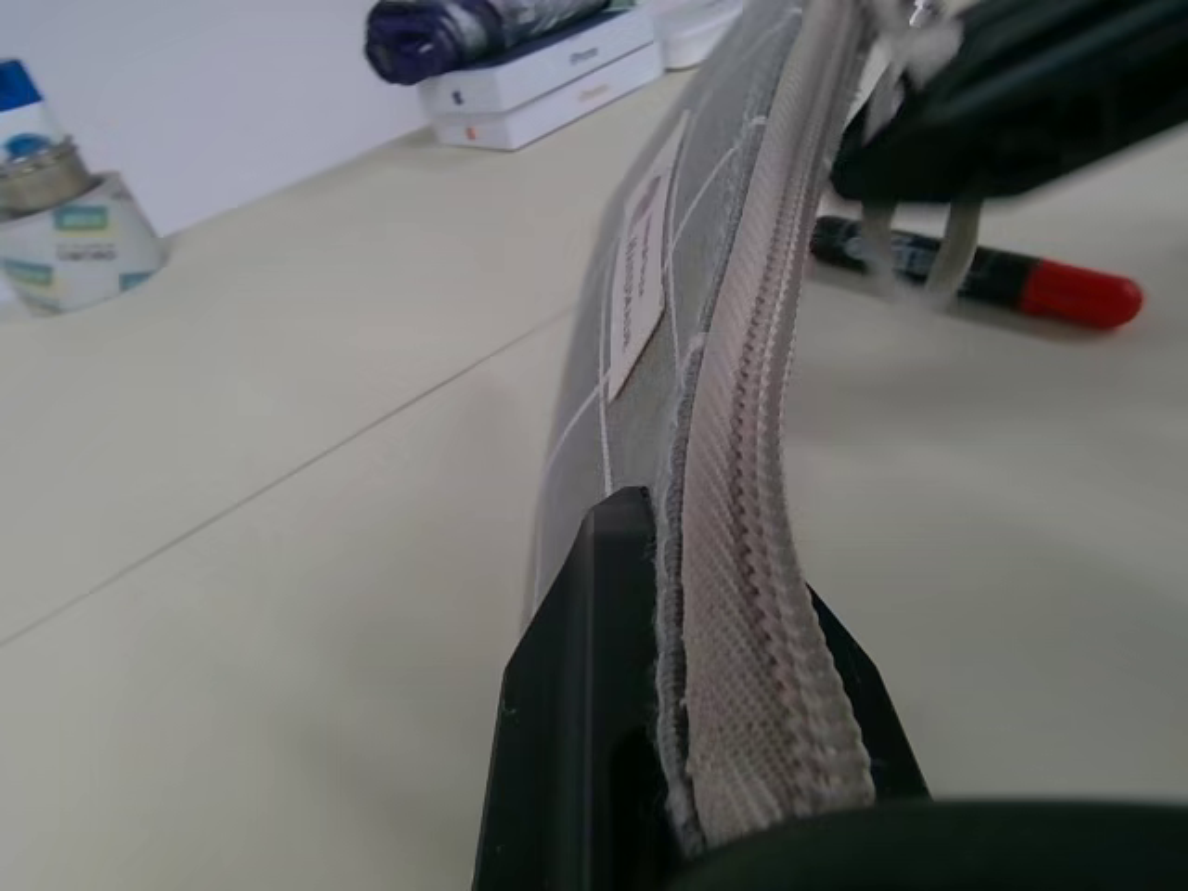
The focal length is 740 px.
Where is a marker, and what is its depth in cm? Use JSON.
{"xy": [1021, 283], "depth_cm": 24.6}
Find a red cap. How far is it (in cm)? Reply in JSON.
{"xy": [1079, 296], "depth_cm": 23.6}
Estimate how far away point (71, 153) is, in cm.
43.3
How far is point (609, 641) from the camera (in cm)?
6.4
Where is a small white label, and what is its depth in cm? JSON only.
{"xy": [637, 297], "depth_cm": 12.9}
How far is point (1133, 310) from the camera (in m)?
0.231
